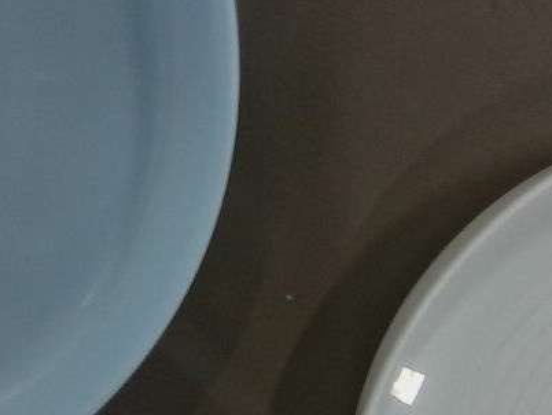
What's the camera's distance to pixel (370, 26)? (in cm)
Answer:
14.7 centimeters.
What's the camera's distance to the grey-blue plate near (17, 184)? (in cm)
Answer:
12.6 centimeters.
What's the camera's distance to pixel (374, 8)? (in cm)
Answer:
14.7 centimeters.
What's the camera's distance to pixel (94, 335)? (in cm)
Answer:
12.8 centimeters.
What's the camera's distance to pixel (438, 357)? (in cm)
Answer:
16.3 centimeters.
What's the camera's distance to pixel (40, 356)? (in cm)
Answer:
12.9 centimeters.
